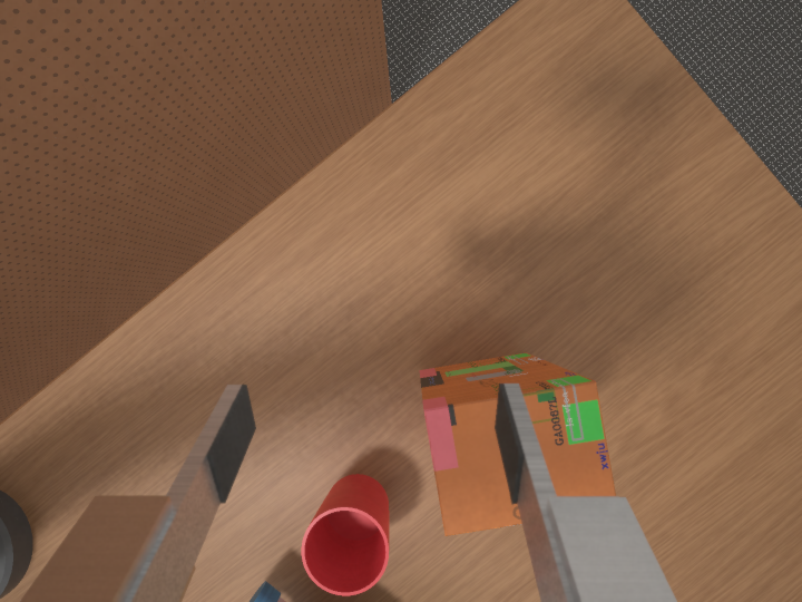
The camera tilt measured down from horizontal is 88 degrees.
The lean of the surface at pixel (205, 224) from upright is 0 degrees.
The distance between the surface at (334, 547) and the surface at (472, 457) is 16 centimetres.
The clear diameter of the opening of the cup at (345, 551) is 5 centimetres.
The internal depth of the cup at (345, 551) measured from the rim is 6 centimetres.
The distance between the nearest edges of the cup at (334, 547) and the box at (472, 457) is 4 centimetres.
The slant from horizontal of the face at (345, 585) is 88 degrees.
